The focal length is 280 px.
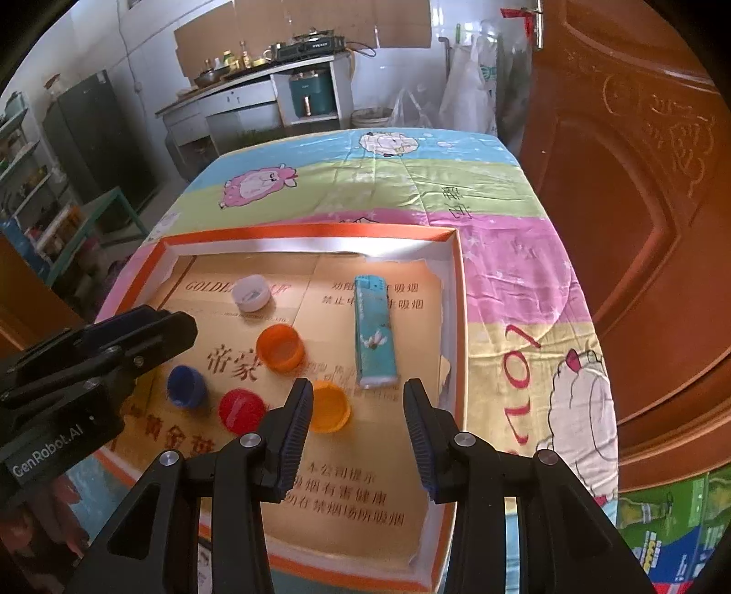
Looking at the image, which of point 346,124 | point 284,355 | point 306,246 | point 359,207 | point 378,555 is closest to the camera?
point 378,555

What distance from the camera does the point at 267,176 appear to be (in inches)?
13.85

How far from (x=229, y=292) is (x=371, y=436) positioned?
16.6 centimetres

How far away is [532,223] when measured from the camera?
24.1 cm

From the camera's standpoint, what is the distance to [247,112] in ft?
4.661

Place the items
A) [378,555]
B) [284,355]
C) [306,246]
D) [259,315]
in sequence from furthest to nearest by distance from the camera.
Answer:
[306,246] → [259,315] → [284,355] → [378,555]

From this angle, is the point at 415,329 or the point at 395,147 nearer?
the point at 415,329

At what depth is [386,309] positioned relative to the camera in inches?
7.28

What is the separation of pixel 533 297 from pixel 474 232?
83 mm

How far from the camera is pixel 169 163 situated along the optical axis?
1904mm

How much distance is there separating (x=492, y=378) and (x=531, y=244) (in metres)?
0.143

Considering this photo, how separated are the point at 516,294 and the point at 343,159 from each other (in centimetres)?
28.6

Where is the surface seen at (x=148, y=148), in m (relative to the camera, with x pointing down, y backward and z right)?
(-1.523, -1.710, -1.959)

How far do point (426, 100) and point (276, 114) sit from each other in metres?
0.958

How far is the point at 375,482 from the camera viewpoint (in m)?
0.137

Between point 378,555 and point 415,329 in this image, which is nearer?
point 378,555

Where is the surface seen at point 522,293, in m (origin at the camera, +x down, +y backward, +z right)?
(-0.016, -0.197, 0.128)

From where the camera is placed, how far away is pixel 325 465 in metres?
0.144

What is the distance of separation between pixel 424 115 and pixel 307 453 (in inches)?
48.73

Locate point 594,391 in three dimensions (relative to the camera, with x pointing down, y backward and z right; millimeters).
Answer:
(56, -144, 167)

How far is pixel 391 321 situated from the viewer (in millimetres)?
189

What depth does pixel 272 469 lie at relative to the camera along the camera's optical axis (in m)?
0.070

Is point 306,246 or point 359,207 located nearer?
point 306,246
